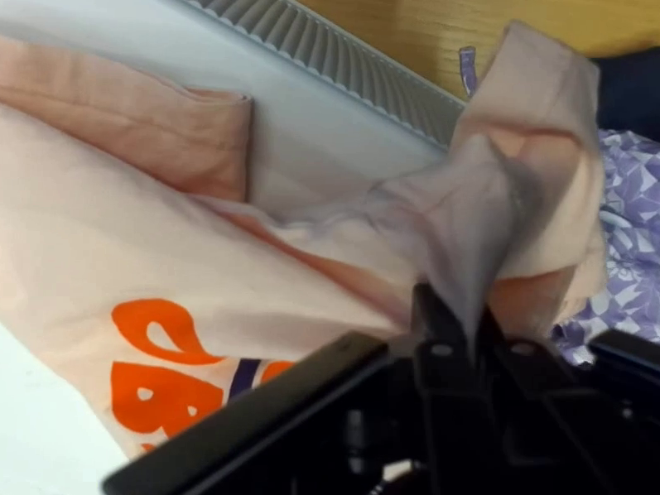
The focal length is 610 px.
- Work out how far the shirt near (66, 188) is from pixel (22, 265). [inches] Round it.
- 1 inch.
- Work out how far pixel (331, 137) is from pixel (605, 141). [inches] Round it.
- 8 inches.
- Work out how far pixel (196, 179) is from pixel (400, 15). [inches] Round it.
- 8 inches.
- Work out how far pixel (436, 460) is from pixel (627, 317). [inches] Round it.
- 12 inches.
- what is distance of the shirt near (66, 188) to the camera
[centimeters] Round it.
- 18 centimeters.
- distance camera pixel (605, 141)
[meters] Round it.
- 0.37 meters.
